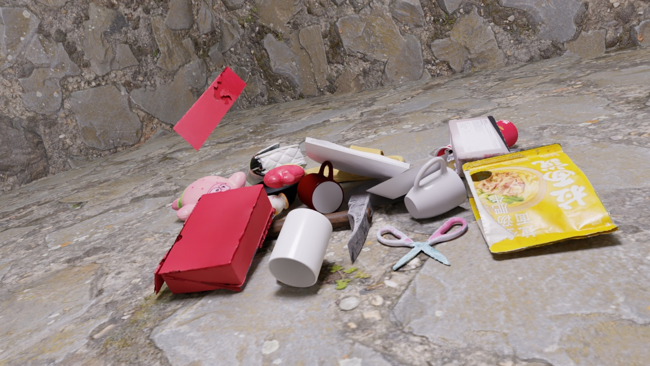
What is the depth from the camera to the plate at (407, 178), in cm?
89.3
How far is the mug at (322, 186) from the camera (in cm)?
96.5
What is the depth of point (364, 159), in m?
0.936
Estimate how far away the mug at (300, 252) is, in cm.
70.0
